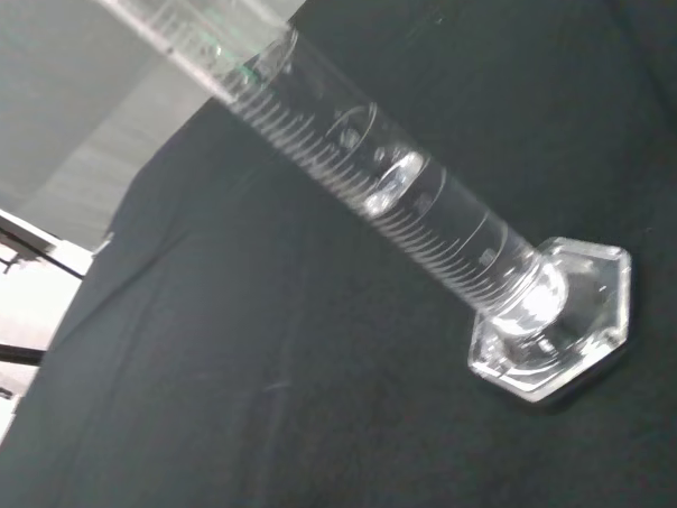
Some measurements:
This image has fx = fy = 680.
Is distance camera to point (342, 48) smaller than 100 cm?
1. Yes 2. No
1.
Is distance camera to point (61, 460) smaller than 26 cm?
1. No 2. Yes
1.
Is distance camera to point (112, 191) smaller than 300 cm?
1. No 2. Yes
2.
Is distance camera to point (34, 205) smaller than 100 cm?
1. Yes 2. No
2.
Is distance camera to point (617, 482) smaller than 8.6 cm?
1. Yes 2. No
2.
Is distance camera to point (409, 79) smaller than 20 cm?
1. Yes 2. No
2.
